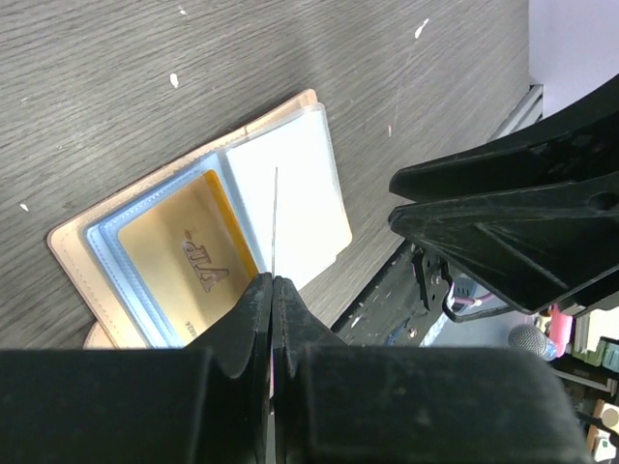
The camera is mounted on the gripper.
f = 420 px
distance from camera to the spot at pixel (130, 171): 6.6 inches
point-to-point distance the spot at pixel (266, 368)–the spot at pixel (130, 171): 4.7 inches
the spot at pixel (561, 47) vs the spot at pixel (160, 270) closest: the spot at pixel (160, 270)
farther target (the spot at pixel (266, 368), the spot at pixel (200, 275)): the spot at pixel (200, 275)
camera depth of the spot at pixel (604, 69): 22.2 inches
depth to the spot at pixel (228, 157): 7.8 inches
